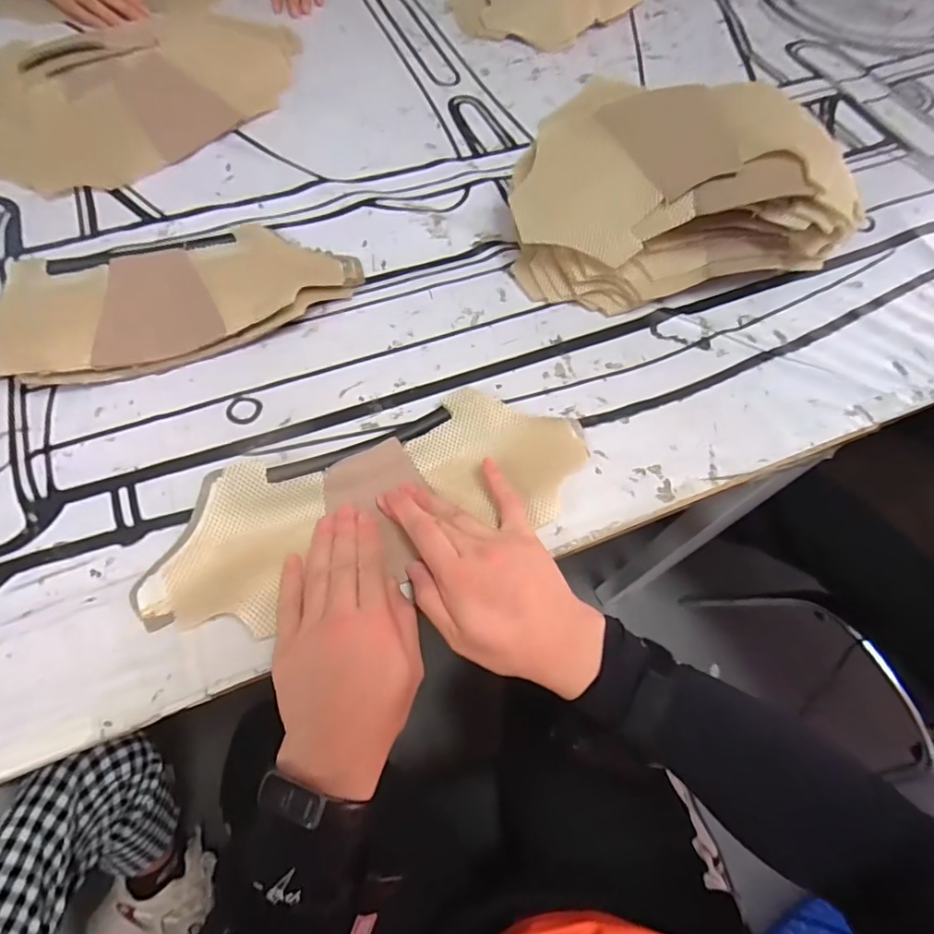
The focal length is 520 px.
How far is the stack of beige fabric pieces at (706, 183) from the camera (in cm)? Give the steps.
Endpoints: (513, 269), (858, 191)
Real size ≈ 35.7 cm
Size in the image = √((858 − 513)² + (269 − 191)²) = 354 px
Distance = focal length × real size / size in the image = 520 × 35.7 / 354 = 52.4 cm
